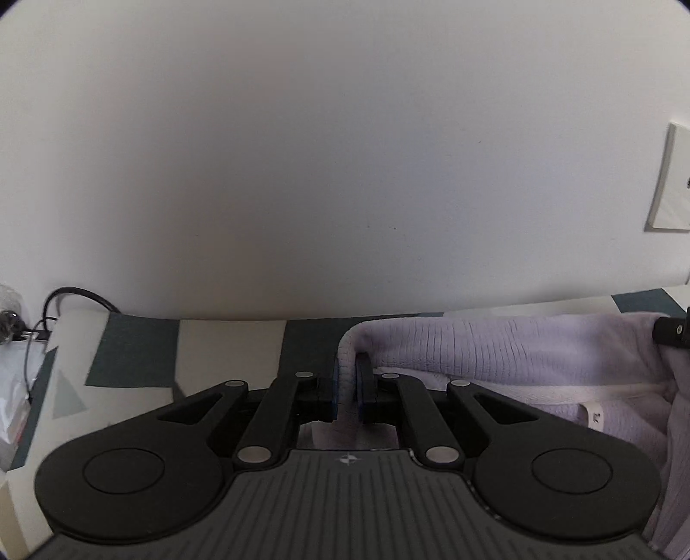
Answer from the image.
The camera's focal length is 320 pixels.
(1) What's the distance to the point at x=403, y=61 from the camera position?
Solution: 11.6cm
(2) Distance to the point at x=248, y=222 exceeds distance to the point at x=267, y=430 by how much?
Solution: 10.6cm
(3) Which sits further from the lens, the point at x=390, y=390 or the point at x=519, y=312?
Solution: The point at x=519, y=312
